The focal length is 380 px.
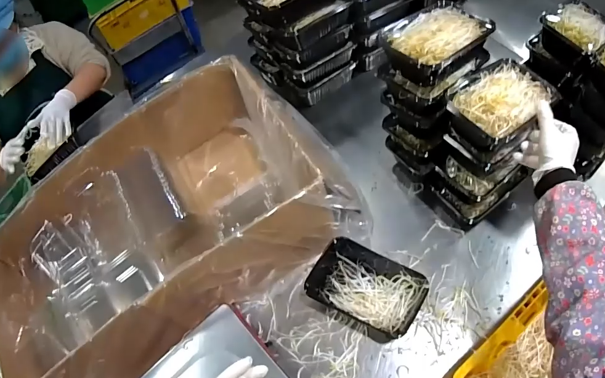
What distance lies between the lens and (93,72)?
99.8cm

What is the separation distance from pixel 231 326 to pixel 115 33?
2.131 metres

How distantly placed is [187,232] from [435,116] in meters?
0.528

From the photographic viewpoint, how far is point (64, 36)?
94.0 cm

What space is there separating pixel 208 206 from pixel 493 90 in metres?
0.598

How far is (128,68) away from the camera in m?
2.295

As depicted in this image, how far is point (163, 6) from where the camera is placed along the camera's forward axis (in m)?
2.039

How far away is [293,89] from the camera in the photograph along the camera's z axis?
90.7 cm

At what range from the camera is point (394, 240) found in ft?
2.277

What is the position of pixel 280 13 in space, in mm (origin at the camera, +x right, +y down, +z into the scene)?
(-55, -350, 701)

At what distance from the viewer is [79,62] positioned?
97.1 centimetres

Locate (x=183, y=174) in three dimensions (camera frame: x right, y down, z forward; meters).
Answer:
(-0.282, -0.038, 0.863)

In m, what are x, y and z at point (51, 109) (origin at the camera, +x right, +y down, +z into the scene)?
(-0.659, -0.219, 0.813)

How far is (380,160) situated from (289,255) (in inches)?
11.50

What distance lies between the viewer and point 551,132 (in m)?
0.416

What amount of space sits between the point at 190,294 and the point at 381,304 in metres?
0.314

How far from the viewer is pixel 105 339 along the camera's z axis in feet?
1.680
